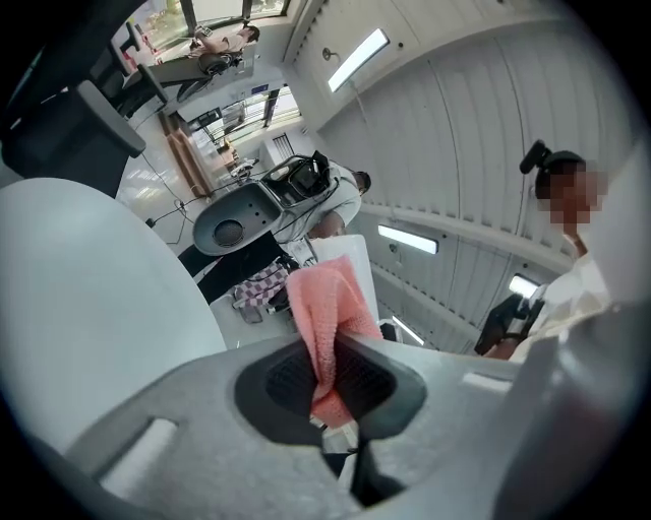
So how far away from us is point (343, 143) in this picture? In m, please. No need to be exact. Answer: About 2.7 metres
What distance separates point (401, 256) from the camera? In m, please. No need to be exact. Answer: About 3.2 metres
how far away is point (209, 186) from the camera in this shot
In m, please. No need to be exact. Answer: About 2.3 metres
closer one? point (426, 269) / point (369, 197) Answer: Point (426, 269)
i need the depth for point (355, 167)
In m, please. No need to be exact. Answer: About 2.9 metres
please estimate depth for point (343, 150)
In m, please. No need to be exact. Answer: About 2.9 metres
